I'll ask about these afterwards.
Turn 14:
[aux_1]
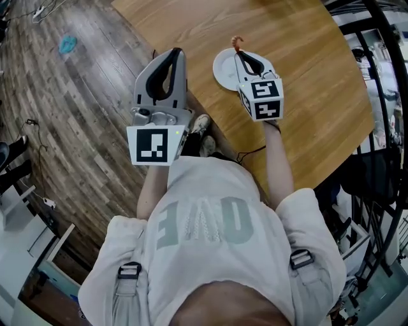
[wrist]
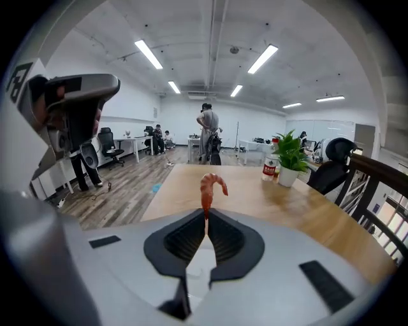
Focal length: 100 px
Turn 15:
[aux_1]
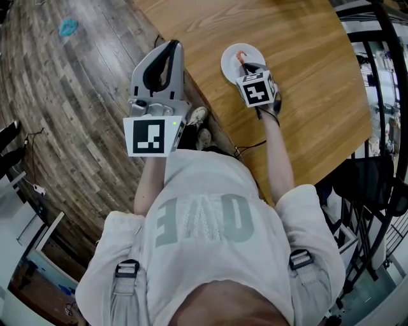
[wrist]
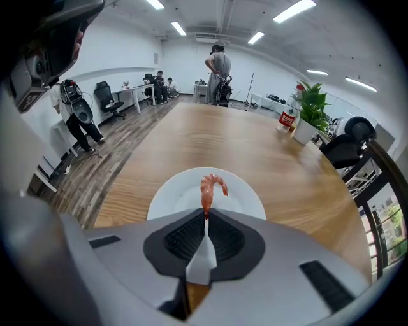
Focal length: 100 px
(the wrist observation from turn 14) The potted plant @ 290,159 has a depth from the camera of 15 inches.
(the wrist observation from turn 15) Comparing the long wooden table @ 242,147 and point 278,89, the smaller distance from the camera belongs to the long wooden table @ 242,147.
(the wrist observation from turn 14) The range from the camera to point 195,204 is 12 inches.
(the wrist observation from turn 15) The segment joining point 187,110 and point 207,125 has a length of 7 inches.
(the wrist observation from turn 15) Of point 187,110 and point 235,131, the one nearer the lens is point 235,131.
